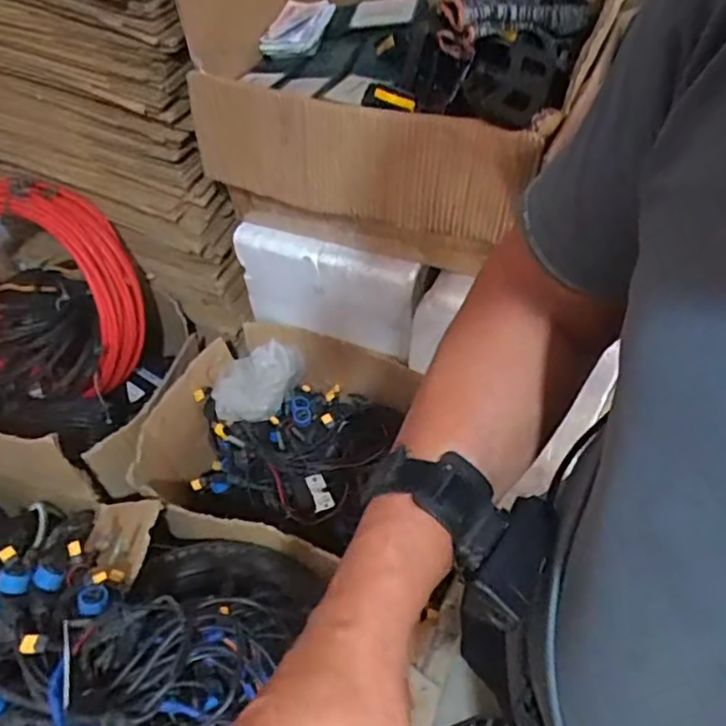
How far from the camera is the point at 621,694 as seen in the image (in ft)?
0.903

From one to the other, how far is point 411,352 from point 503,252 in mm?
605

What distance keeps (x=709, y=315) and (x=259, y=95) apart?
0.655m

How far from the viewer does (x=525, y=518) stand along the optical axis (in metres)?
0.363

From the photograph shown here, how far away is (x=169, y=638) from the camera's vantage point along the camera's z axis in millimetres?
631

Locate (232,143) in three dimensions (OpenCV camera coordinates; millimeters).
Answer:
(-155, -260, 767)

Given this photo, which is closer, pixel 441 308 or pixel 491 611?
pixel 491 611

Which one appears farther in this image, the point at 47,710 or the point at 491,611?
the point at 47,710

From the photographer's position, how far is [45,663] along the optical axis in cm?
63.1

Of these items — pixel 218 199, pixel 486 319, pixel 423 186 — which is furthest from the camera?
pixel 218 199

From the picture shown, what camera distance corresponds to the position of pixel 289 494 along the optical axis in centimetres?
104.8

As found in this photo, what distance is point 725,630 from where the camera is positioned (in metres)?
0.216

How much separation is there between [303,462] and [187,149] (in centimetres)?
50.7

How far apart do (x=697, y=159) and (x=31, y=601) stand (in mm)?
723

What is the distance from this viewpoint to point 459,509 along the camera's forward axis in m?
0.336

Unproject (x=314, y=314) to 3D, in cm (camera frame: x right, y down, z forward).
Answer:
(-7.7, -7.7, 102.5)

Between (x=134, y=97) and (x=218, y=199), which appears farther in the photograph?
(x=218, y=199)

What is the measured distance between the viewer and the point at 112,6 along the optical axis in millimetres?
743

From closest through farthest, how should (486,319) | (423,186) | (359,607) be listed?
(359,607) < (486,319) < (423,186)

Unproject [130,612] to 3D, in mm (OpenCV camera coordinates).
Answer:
(-232, 249, 647)

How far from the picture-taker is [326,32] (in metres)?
0.915

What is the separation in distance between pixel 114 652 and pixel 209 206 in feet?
2.004

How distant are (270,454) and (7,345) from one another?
0.445m
